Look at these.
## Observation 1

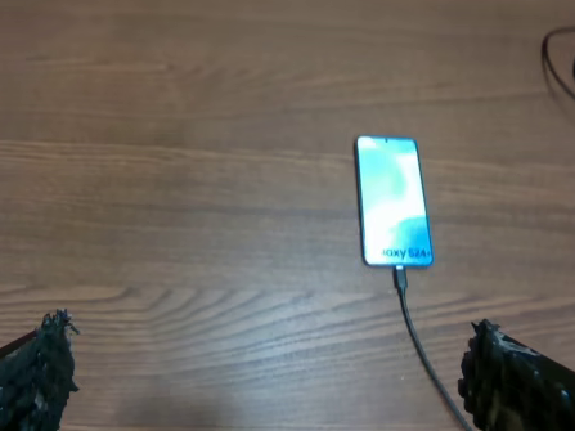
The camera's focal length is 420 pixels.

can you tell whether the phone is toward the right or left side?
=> right
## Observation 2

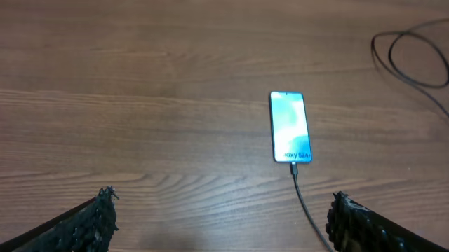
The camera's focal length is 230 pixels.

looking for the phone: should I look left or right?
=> right
